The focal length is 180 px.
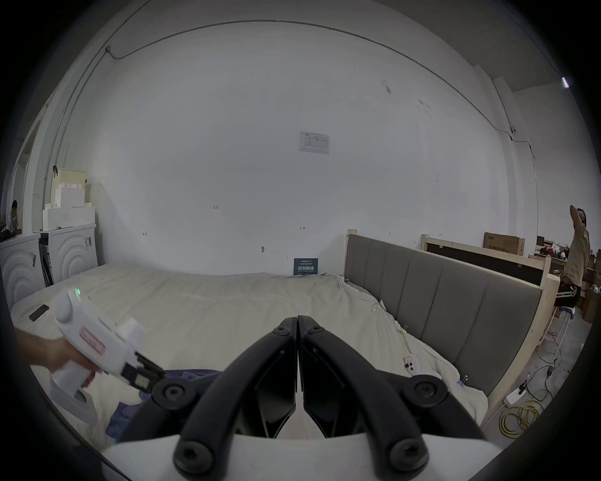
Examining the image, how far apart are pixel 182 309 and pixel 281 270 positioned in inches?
29.43

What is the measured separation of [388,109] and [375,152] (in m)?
0.523

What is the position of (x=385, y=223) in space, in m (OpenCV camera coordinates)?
(0.693, -0.145, 1.354)

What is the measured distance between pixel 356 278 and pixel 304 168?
0.819 metres

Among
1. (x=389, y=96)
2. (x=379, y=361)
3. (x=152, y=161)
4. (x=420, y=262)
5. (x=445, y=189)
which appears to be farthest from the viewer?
(x=445, y=189)

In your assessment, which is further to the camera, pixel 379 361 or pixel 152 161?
pixel 152 161

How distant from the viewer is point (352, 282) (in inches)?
40.82

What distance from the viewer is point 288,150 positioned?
1154mm

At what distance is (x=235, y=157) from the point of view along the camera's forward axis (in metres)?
1.103

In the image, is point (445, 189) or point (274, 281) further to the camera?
point (445, 189)

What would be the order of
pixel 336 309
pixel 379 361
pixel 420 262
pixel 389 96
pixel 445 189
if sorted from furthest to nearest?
pixel 445 189 > pixel 389 96 > pixel 336 309 > pixel 420 262 > pixel 379 361

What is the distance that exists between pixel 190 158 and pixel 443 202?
2325mm

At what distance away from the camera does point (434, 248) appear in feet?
4.370

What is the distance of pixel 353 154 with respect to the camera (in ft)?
4.043

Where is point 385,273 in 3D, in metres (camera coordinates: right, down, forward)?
(0.378, 0.144, 0.726)

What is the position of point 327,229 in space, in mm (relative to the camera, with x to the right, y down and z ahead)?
(195, -87, 1280)

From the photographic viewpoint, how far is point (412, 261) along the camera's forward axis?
0.569 metres

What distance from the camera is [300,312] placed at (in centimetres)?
70.2

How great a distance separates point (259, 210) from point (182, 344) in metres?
0.940

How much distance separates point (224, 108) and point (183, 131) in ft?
1.180

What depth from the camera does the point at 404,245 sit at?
4.647 feet

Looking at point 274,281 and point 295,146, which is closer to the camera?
point 274,281

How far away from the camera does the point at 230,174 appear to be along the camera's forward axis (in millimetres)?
1115
